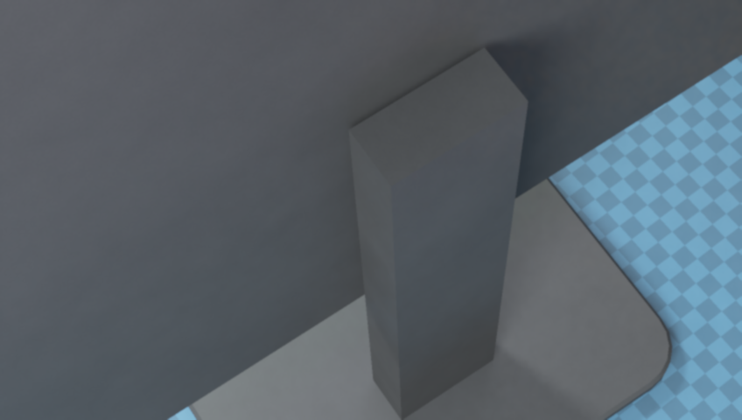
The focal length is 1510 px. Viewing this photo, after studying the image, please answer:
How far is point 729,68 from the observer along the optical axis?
0.82 meters

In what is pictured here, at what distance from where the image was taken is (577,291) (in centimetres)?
76.2

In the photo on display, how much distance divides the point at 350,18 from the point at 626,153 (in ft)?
1.27

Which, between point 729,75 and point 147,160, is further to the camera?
point 729,75

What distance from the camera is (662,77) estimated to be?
647 millimetres

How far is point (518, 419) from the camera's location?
2.414ft

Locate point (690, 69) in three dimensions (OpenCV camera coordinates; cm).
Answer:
(14.0, -6.1, 66.0)

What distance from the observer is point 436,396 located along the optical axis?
2.429 ft

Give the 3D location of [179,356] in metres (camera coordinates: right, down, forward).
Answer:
(-0.073, 0.056, 0.576)

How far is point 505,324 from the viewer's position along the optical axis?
2.481 feet

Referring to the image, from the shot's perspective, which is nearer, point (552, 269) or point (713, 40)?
point (713, 40)

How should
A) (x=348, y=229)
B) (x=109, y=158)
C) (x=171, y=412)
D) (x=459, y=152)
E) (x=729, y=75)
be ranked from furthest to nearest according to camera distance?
1. (x=729, y=75)
2. (x=171, y=412)
3. (x=348, y=229)
4. (x=459, y=152)
5. (x=109, y=158)

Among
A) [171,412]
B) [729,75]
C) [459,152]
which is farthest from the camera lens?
[729,75]

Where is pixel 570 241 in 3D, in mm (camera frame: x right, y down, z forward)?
(102, 16, 773)

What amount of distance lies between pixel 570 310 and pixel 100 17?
0.43 metres

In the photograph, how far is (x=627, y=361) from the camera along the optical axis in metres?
0.75

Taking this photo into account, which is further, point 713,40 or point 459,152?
point 713,40

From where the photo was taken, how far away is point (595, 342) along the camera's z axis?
2.463 ft

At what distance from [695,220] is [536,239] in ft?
0.28

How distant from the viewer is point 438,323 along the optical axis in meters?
0.64

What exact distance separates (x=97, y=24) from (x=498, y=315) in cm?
35.5

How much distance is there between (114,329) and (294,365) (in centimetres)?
23.8

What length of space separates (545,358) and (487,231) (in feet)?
0.59
